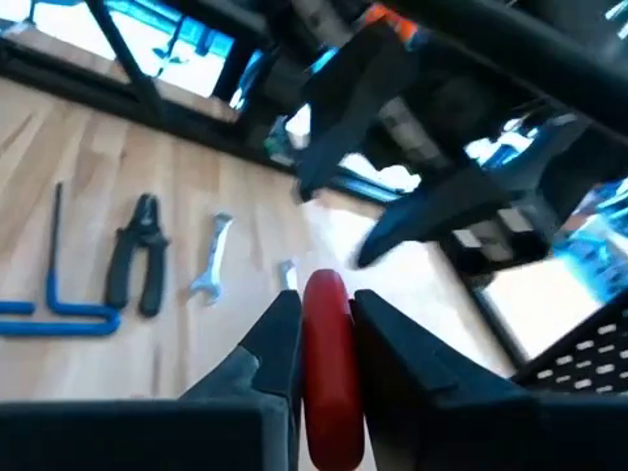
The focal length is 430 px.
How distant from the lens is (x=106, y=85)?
1.835ft

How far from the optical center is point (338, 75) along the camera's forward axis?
19.0 cm

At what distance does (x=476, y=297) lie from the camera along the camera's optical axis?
26.57 inches

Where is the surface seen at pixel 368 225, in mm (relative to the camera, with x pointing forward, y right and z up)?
(692, 86, 16)

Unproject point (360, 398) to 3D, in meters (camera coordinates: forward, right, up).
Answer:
(0.080, 0.009, -0.031)

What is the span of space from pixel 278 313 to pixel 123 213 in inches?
15.25

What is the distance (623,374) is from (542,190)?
27.0 cm

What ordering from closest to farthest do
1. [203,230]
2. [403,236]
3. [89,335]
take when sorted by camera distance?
[403,236] < [89,335] < [203,230]

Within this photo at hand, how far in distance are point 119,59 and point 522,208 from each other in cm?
50.2

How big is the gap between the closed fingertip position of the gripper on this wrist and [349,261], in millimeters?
475

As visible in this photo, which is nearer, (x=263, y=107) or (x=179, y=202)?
(x=179, y=202)

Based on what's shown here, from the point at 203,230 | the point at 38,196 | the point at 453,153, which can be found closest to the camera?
the point at 453,153

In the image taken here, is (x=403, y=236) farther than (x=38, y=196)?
No

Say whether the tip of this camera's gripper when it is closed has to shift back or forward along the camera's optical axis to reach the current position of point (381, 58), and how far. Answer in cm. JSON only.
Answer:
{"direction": "forward", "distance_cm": 6.7}

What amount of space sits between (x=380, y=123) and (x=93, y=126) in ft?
1.43

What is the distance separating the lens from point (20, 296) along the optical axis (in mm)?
304

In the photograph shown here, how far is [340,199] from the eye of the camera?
71.5cm

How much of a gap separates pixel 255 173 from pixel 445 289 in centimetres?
34.1

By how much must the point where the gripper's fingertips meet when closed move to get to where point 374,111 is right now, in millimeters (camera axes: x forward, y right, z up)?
(70, 21, 71)

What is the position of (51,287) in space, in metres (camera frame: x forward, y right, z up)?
(0.319, -0.207, -0.041)

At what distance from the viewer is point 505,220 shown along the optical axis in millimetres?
214

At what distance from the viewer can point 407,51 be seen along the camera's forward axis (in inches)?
6.97

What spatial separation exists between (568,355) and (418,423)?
0.43 metres

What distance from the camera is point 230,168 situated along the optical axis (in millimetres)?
605

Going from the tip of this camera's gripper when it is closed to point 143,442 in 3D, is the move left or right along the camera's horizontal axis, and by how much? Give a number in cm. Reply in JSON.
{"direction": "left", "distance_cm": 1.8}

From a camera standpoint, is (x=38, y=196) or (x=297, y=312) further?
(x=38, y=196)

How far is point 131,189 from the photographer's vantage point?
0.46 m
